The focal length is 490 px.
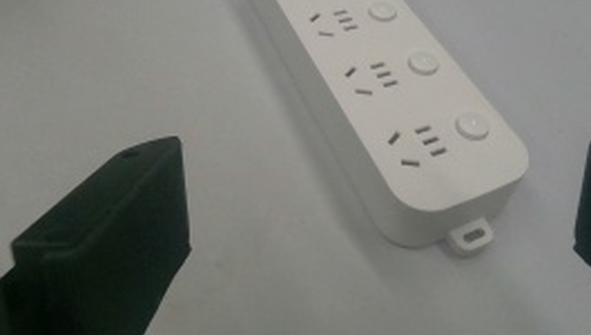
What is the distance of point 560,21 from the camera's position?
1.000 ft

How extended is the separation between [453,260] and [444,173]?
4.1 cm

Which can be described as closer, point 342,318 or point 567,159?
point 342,318

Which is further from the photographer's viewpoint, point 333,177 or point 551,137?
point 551,137

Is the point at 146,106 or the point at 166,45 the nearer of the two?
the point at 146,106

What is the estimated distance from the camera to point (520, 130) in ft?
0.823

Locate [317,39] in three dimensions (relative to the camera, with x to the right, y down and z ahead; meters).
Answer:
(0.011, -0.064, 0.236)

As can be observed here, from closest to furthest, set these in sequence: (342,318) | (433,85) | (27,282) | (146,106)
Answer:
1. (27,282)
2. (342,318)
3. (433,85)
4. (146,106)

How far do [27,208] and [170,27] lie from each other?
0.126 m

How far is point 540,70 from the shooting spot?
278 mm

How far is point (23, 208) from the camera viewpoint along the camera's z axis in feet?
0.695

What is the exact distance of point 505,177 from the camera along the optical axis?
19.4 cm

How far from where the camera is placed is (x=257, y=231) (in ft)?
0.694

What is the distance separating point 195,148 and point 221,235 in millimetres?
48

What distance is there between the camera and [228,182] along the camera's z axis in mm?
224

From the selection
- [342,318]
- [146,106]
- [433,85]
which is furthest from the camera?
[146,106]

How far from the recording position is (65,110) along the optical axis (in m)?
0.242

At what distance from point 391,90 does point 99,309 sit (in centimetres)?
17.5

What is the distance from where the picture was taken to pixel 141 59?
10.43 inches

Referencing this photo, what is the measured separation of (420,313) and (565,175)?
0.357 feet

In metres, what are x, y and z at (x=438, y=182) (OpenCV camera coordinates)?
(0.057, 0.006, 0.191)

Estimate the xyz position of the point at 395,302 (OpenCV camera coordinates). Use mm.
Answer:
(41, 54, 197)

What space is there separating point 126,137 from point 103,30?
8.0cm
